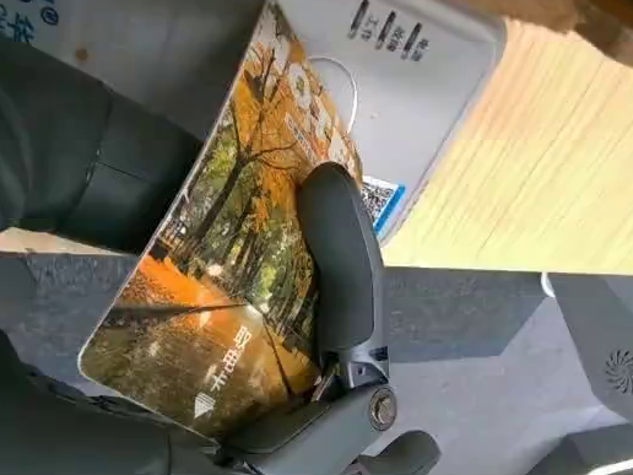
For this image, is the white card reader at (361, 25) less than 20 centimeters away from the camera?
[A] Yes [B] No
-> A
Compute the depth of the point at (459, 409) in camera coordinates.
[A] 207 centimeters [B] 101 centimeters
-> A
what depth is the point at (486, 112) at
[A] 135 centimeters [B] 20 centimeters [C] 38 centimeters [D] 71 centimeters
-> B
Which of the point at (427, 248) and the point at (490, 319) is at the greater distance from the camera?
[A] the point at (427, 248) [B] the point at (490, 319)
-> B
How far from the camera would you say the point at (469, 152) is?
[A] 41 centimeters [B] 21 centimeters
-> B
Is the point at (442, 65) more than 10 centimeters from where the picture was taken?
[A] Yes [B] No
-> A
How far is the point at (369, 80) from me, looking through this camera?
[A] 7 centimeters [B] 4 centimeters [C] 10 centimeters [D] 14 centimeters
-> D
